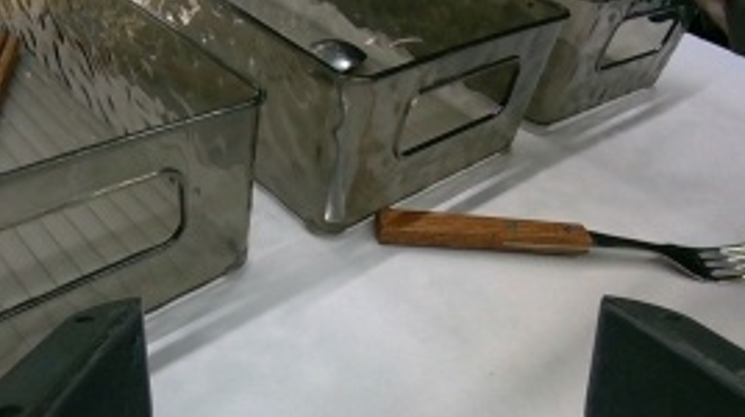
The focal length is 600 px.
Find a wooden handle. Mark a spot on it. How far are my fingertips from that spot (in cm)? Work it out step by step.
Where the fingertips would meet: pixel (376, 324), depth ≈ 11.2 cm
Wooden handle: pixel (407, 226), depth ≈ 26.6 cm
Forward = object depth − fingertip depth = 26.6 − 11.2 = 15.4 cm
Right of the fingertips ≈ 2.8 cm
Down from the fingertips ≈ -3.4 cm
Distance = √(forward² + right² + down²) = √(15.4² + 2.8² + (-3.4)²) = 16.0 cm
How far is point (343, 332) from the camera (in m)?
0.230
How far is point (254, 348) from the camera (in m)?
0.219
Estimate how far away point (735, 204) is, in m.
0.335
